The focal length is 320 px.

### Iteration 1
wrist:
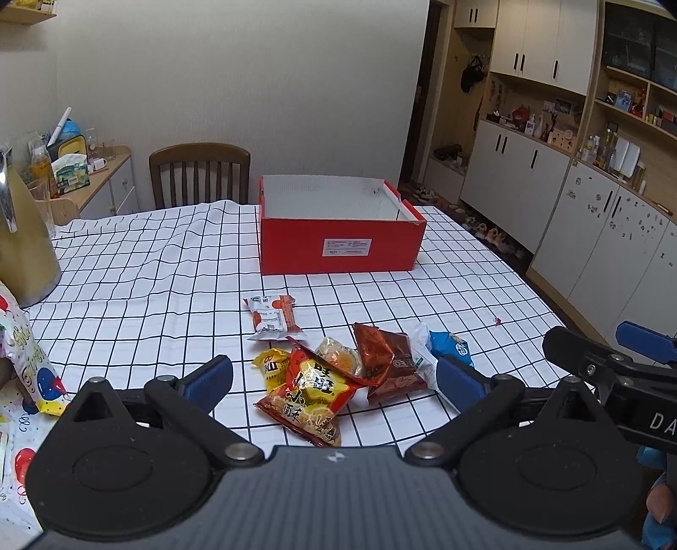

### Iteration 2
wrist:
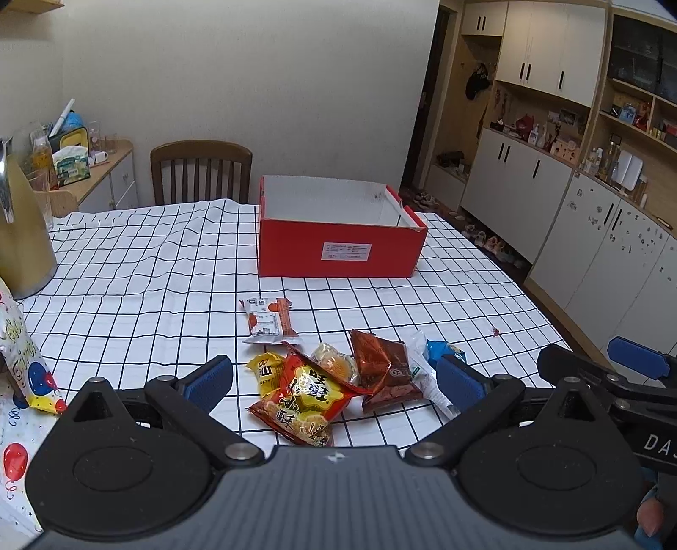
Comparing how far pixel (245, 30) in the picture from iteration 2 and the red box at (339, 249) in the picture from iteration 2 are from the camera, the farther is pixel (245, 30) in the picture from iteration 2.
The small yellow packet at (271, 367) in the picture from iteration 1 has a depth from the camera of 330 millimeters.
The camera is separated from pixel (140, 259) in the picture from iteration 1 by 511 millimeters.
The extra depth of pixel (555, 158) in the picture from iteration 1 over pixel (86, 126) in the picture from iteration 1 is 789 millimeters.
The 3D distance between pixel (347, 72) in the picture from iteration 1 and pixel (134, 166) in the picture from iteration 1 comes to 989 millimeters.
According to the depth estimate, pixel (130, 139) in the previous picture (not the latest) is 1003 millimeters from the camera.
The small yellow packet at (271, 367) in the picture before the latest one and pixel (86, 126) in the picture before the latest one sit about 1319 millimeters from each other.
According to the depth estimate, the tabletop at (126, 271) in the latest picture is 462 millimeters from the camera.
